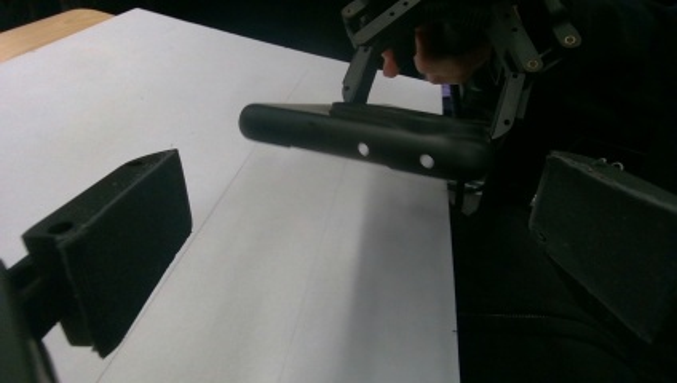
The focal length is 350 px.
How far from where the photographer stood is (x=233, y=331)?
213mm

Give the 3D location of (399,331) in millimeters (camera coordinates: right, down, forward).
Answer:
(43, 95, 233)

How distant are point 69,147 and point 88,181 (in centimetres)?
5.2

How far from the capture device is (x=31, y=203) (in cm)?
25.5

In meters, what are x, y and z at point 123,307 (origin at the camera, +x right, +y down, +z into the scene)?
(-0.040, 0.022, 0.064)

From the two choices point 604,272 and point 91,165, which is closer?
point 604,272

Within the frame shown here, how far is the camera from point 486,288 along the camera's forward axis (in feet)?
0.924

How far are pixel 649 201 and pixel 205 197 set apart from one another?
281 mm

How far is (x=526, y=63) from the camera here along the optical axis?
17.7 cm

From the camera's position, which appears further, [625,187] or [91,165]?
[91,165]

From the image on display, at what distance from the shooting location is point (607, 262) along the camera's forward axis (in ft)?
0.229

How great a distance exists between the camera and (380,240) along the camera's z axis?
0.290m

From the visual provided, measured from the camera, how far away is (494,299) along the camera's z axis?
0.273 metres

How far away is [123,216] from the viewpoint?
0.065 metres

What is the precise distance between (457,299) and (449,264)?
1.11 inches

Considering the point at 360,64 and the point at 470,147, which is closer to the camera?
the point at 470,147

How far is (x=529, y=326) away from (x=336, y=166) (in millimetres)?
212
